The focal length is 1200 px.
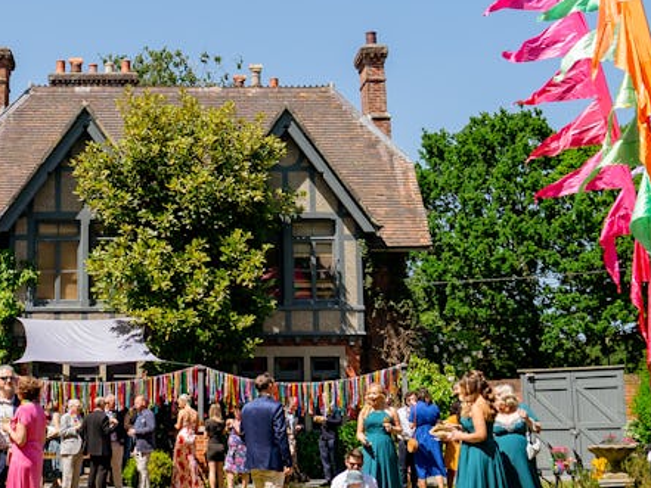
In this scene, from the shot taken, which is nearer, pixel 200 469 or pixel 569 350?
pixel 200 469

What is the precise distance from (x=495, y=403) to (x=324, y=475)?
11778mm

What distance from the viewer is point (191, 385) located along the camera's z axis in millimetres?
24114

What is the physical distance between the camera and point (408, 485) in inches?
899

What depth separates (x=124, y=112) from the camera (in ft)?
91.4

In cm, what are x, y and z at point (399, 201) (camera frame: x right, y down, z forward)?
(189, -114, 3215)

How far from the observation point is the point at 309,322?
29.4 m

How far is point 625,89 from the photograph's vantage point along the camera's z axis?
12.5m

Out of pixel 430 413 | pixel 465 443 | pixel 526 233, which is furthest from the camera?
pixel 526 233

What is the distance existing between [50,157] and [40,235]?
1.98 metres

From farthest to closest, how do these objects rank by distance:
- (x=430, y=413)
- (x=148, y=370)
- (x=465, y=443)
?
(x=148, y=370) → (x=430, y=413) → (x=465, y=443)

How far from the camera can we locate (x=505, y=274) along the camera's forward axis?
42906 millimetres

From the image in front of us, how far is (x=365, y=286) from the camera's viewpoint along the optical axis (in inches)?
1185

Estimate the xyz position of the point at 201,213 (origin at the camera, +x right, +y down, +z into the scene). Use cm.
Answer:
(-275, -68, 2636)

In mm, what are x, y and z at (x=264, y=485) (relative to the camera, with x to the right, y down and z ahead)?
(-668, 2585, 13010)

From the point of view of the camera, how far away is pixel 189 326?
25687 mm

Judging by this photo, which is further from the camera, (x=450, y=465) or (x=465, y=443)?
(x=450, y=465)

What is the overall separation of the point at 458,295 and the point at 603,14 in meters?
31.2

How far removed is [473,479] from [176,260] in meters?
14.4

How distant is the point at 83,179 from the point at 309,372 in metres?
7.22

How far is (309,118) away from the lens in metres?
33.8

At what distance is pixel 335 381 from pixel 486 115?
64.6 feet

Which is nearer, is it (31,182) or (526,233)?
(31,182)
